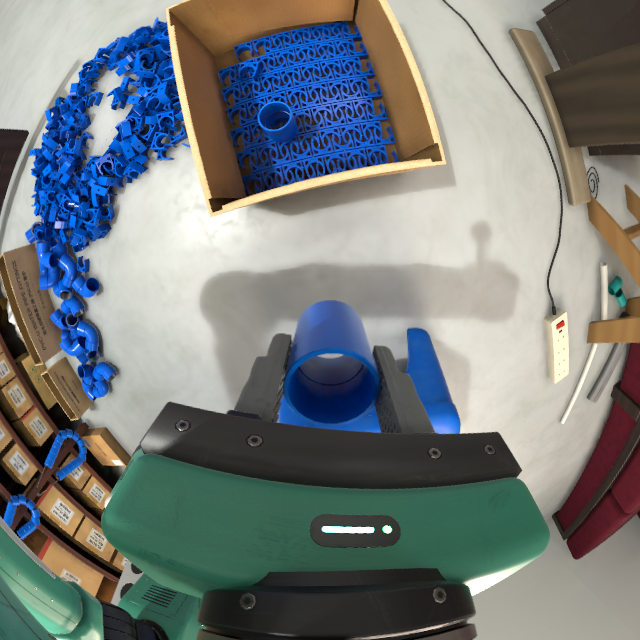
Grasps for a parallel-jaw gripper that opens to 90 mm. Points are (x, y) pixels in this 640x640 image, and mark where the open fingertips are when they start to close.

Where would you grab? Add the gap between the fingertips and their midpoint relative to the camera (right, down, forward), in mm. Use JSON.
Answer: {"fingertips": [[93, 268], [93, 302]], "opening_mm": 85, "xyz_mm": [-520, -78, 479]}

